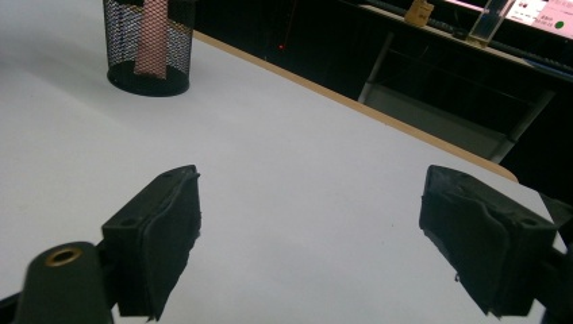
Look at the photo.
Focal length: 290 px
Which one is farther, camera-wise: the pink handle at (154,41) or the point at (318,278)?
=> The pink handle at (154,41).
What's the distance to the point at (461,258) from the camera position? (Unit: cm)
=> Approx. 7.6cm.
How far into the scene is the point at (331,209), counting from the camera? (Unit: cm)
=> Approx. 23.4cm.
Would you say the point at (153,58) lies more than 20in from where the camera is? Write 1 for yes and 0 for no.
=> 0
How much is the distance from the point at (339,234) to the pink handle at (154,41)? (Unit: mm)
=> Approx. 241mm.
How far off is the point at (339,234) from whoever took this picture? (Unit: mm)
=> Approx. 214mm.
